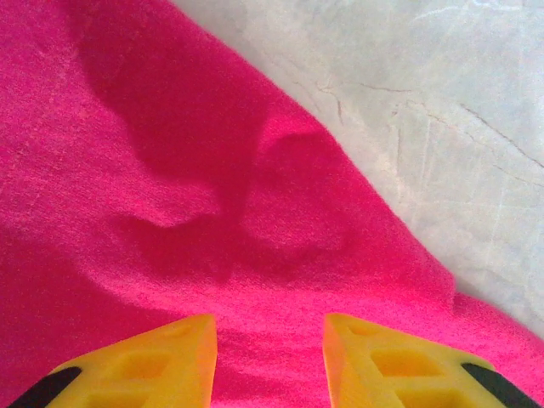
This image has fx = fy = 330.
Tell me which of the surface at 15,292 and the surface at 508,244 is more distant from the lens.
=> surface at 508,244
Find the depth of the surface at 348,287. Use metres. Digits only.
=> 0.121
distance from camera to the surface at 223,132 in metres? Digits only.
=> 0.092
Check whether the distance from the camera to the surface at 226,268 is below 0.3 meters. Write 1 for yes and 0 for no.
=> 1
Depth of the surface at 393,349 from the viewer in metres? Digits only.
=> 0.070
